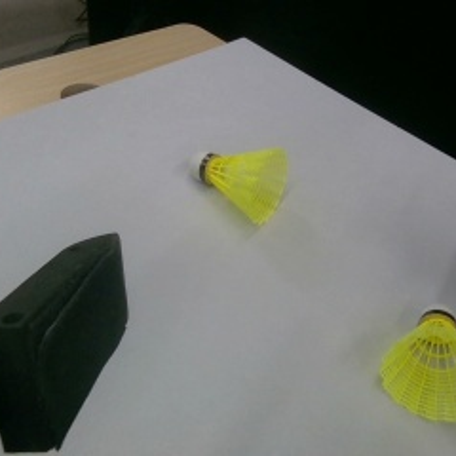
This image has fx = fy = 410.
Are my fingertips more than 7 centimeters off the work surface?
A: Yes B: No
A

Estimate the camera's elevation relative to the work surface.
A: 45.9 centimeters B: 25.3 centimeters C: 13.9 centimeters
B

